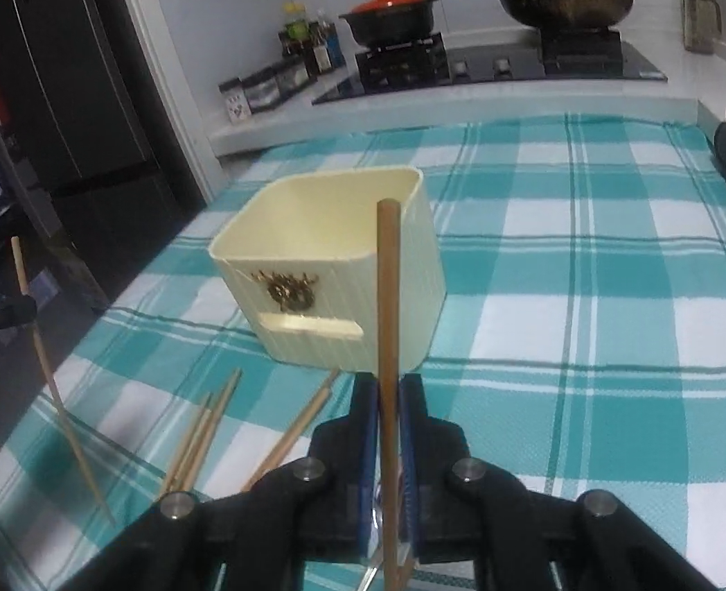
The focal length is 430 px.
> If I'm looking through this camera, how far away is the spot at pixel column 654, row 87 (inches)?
It's 22 inches away.
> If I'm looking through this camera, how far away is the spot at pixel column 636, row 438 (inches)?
It's 9 inches away.
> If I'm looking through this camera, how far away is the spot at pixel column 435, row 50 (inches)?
It's 36 inches away.
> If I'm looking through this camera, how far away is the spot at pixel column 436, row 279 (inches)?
It's 15 inches away.
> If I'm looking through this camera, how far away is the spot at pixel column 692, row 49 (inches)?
It's 28 inches away.
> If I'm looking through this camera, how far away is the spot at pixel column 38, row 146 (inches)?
It's 46 inches away.
